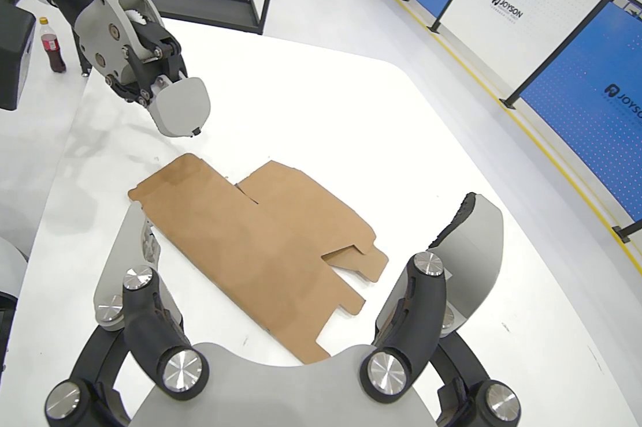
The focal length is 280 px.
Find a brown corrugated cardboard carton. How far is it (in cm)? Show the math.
Pixel: (258, 238)
Endpoints: (183, 155), (356, 313)
Apparent size = sqrt((356 - 183)^2 + (313 - 155)^2) = 234 px
True size ≈ 24.1 cm
Depth = focal length * true size / apparent size = 280 * 24.1 / 234 = 28.8 cm
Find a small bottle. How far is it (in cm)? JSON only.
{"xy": [48, 34], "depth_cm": 113.7}
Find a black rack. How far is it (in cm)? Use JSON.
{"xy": [186, 3], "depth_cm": 129.4}
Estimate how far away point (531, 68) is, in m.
2.36
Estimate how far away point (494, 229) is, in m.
0.09
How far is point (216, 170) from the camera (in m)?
0.31
